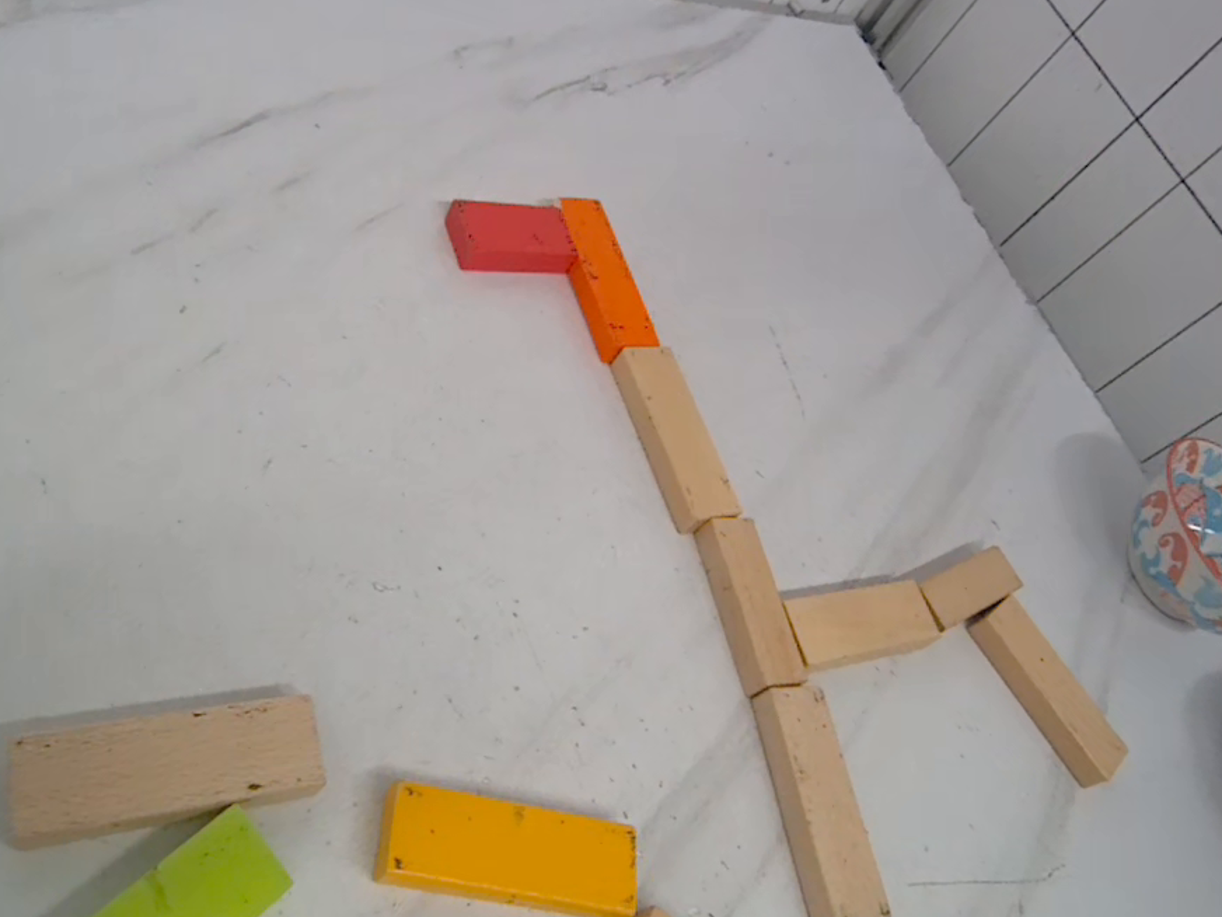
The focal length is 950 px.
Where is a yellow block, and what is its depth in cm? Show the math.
Location: (475, 847)
Edges: (387, 831), (635, 872)
Size in pixels = √((635 - 387)² + (872 - 831)²) = 251 px
Actual size ≈ 8.9 cm
Depth = focal length × actual size / size in pixels = 950 × 8.9 / 251 = 33.7 cm
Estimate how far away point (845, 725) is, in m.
0.42
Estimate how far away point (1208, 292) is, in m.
0.64
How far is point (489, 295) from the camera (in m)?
0.45
